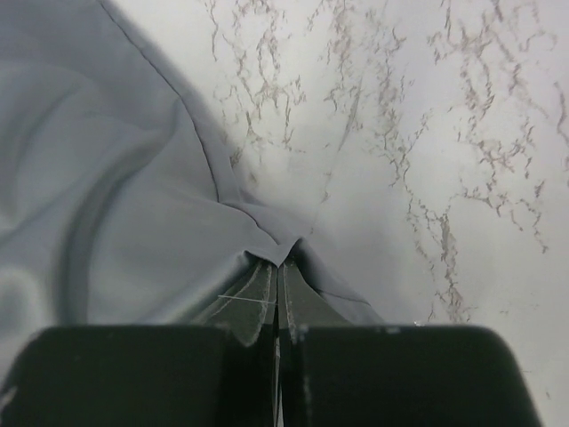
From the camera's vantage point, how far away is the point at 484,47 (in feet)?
0.695

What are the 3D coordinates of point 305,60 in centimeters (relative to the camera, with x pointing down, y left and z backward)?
(-10.7, -1.6, -24.1)

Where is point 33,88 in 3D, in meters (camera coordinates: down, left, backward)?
(-0.074, 0.147, -0.202)

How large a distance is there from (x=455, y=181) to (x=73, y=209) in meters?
0.213

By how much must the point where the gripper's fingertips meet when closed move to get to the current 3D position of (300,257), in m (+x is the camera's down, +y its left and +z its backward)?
(-0.001, -0.010, -0.014)

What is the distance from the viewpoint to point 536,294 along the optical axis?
19.2 cm

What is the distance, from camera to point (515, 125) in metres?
0.203

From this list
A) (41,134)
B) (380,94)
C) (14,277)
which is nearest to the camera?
(14,277)

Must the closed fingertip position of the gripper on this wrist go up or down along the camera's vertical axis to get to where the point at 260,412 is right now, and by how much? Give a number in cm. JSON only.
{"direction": "down", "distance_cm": 1.8}

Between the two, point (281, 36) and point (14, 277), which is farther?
point (281, 36)

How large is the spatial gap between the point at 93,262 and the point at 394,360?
0.176m

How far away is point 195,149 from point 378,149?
0.385 ft

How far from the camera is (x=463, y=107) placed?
21.1 cm

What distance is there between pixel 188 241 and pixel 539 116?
0.212 meters

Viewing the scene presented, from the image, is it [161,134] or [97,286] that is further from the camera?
[161,134]

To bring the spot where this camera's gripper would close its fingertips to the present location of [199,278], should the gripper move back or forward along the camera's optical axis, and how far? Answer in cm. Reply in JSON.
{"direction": "forward", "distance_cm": 2.3}

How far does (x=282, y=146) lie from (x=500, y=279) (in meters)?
0.157

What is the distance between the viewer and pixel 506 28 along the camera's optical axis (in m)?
0.210

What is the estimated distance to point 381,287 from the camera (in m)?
0.213

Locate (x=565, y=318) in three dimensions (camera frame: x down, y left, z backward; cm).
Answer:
(5.6, -15.4, -18.7)

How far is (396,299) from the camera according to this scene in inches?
8.27

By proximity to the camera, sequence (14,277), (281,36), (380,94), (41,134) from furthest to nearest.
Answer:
(281,36), (380,94), (41,134), (14,277)

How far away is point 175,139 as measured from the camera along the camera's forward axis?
217 millimetres

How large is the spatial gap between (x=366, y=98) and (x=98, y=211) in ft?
0.574

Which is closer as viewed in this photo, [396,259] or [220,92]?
[396,259]

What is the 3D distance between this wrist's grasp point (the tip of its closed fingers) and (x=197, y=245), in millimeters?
53

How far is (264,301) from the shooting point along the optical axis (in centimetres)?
9.3
